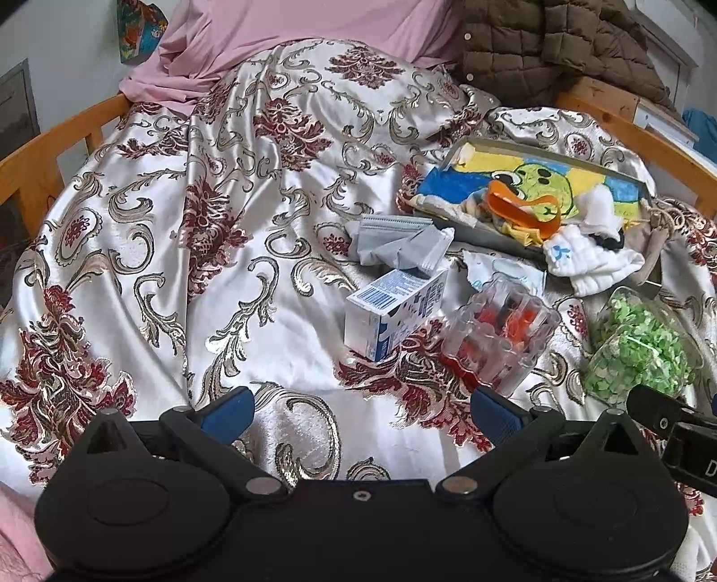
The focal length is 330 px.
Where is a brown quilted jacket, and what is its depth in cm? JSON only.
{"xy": [524, 49], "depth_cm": 62.4}
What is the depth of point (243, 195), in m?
0.42
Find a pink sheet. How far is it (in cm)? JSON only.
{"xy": [409, 37], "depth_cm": 83.4}
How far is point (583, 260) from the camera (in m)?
0.31
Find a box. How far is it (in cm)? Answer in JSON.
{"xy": [384, 312], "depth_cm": 25.8}
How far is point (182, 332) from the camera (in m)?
0.24
